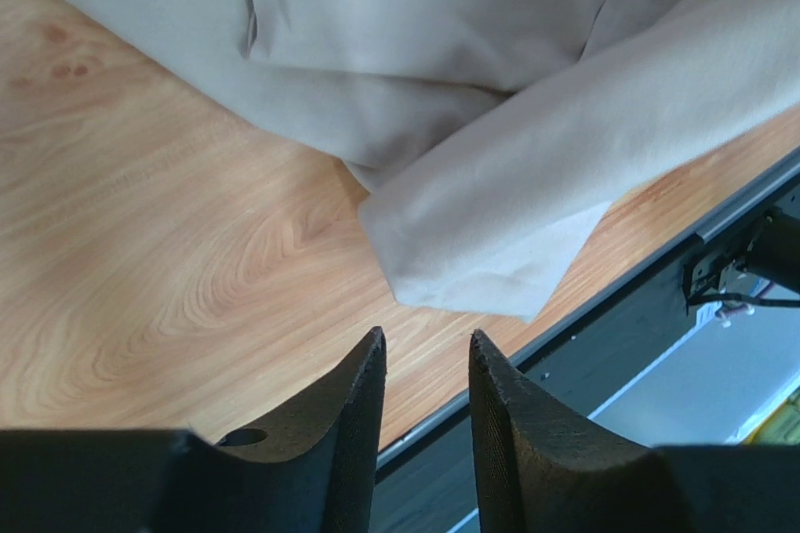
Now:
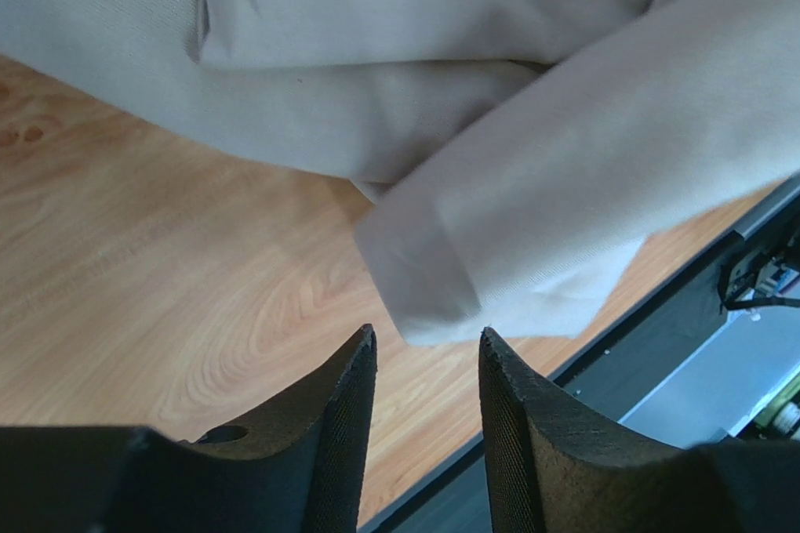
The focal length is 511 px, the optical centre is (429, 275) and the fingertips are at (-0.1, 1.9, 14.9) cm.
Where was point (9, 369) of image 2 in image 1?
[43, 264]
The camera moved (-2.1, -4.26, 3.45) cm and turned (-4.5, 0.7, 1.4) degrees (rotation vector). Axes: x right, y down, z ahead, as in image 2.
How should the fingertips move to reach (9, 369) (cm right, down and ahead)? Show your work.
Same point in image 1: (43, 264)
Lens distortion: small
With the camera's turn undone = (43, 264) rotated by (4.5, -0.7, -1.4) degrees = (31, 233)
Shift in y = 233 − 369 = -136 px
Pixels from centre = 233 − 275 = -42 px
Depth = (focal length × move down − pixels from centre × move ahead) ÷ shift = (511 × (-4.26) − (-42) × 3.45) ÷ (-136) = (-2176.86 − (-144.9)) ÷ (-136) = -2031.96 ÷ (-136) = 14.9 cm
Right of the camera ≈ -12.4 cm
Down from the camera ≈ 2.8 cm
From the fingertips = (right, down, depth) − fingertips = (-12.4, 2.8, 14.9) − (-0.1, 1.9, 14.9) = (-12.3, 0.9, 0.0) cm
Between the fingers? no
